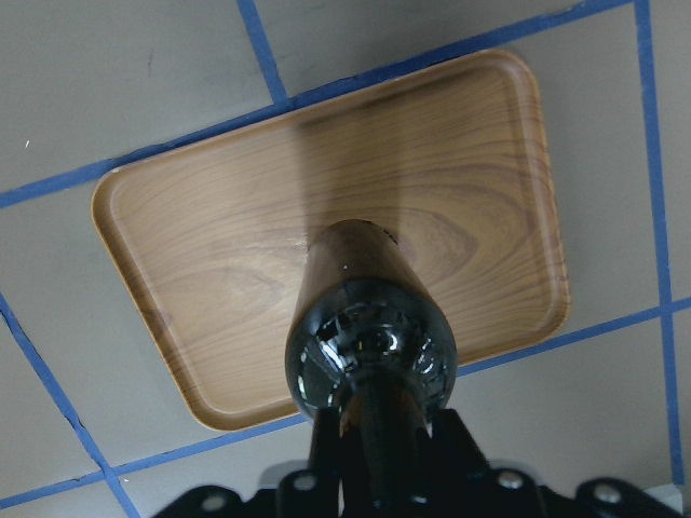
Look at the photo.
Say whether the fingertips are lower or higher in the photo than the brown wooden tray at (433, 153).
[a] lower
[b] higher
[a] lower
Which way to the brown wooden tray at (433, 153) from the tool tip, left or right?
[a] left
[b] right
[b] right
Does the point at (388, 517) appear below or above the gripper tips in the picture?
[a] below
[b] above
[a] below
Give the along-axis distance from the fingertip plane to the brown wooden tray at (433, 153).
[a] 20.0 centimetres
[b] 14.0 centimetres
[a] 20.0 centimetres
